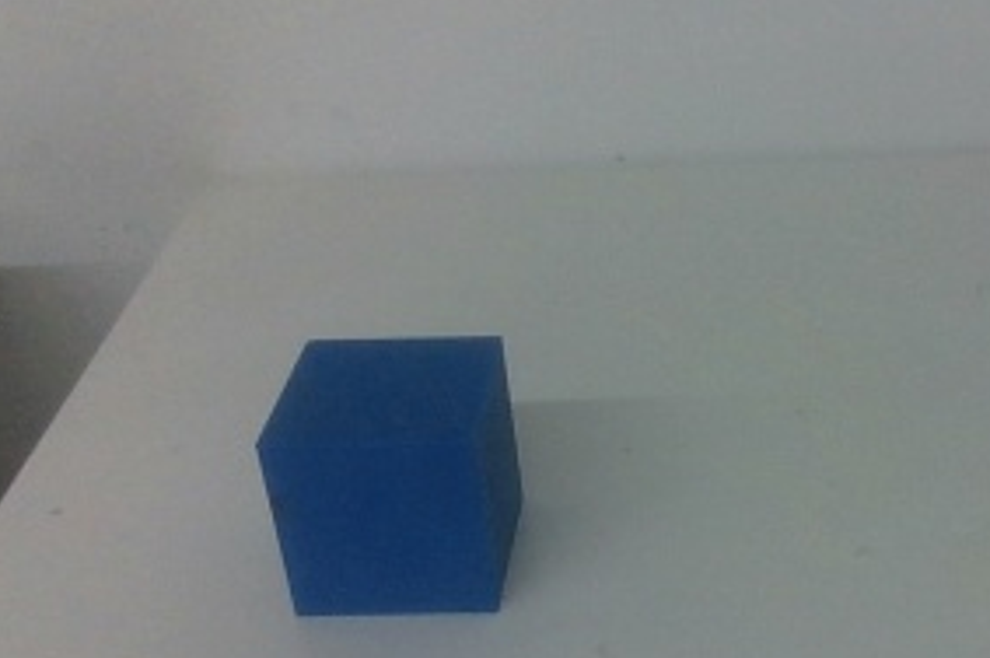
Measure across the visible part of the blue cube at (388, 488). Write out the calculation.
Real size ≈ 6.8 cm
Opposite edges: (385, 342), (392, 615)
Apparent size = √((392 − 385)² + (615 − 342)²) = 273 px
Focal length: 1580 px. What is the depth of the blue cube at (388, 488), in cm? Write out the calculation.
Depth = focal length × real size ÷ apparent size = 1580 × 6.8 ÷ 273 = 39.4 cm
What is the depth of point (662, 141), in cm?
62.7
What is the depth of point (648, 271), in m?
0.558
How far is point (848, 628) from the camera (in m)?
0.382
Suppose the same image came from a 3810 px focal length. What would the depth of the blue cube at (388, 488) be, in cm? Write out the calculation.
Depth = focal length × real size ÷ apparent size = 3810 × 6.8 ÷ 273 = 94.9 cm
